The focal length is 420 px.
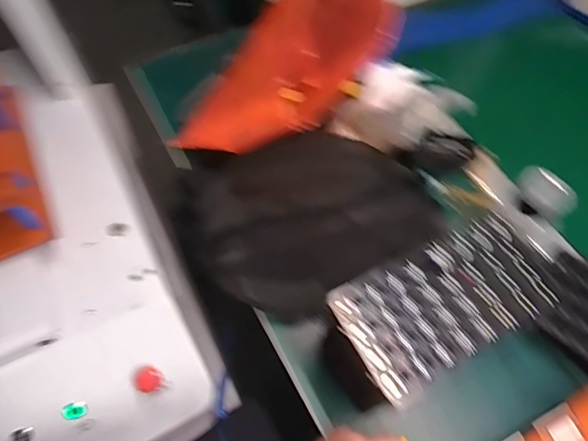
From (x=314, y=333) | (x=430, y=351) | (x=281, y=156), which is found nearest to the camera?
(x=430, y=351)

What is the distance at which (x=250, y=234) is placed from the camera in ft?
1.70

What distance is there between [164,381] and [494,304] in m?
0.39

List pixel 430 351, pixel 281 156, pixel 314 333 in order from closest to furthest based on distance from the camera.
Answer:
pixel 430 351
pixel 314 333
pixel 281 156

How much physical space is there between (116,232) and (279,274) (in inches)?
8.90

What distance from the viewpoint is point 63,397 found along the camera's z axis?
50.4cm

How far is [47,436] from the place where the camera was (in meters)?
0.51

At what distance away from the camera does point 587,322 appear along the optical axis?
442 mm

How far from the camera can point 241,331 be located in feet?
2.55

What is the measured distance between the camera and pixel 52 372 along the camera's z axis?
495 millimetres

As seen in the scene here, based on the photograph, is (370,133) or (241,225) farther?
(370,133)

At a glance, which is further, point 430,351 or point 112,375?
point 112,375

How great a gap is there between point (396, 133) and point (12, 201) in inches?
16.24

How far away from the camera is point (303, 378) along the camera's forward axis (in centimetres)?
47.0

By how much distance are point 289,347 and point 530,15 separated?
0.72 meters

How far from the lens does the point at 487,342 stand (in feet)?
1.21

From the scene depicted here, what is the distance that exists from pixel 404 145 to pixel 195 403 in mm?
423

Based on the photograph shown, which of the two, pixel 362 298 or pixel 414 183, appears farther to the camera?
pixel 414 183

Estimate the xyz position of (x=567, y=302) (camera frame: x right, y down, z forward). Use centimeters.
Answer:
(29.5, 8.9, 45.2)

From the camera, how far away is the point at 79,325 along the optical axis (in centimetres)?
50.1

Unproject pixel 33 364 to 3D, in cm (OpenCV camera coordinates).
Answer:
(-29.4, 16.3, 48.7)

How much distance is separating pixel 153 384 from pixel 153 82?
432mm

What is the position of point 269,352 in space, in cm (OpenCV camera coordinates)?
(-4.5, 24.3, 78.2)
